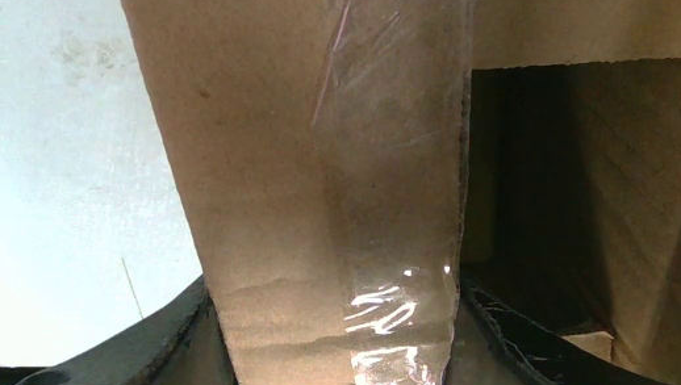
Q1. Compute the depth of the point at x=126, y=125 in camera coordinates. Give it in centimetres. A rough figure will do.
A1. Somewhere near 22 centimetres.

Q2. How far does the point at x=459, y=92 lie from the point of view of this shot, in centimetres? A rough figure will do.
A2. About 8 centimetres from the camera.

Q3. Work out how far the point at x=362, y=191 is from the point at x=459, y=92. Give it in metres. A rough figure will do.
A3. The distance is about 0.02 metres.

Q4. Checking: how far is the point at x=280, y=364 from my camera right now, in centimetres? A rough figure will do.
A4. The point at x=280, y=364 sits about 12 centimetres away.

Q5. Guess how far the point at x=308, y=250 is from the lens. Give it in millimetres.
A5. About 98 millimetres from the camera.

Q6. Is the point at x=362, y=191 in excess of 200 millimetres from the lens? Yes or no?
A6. No

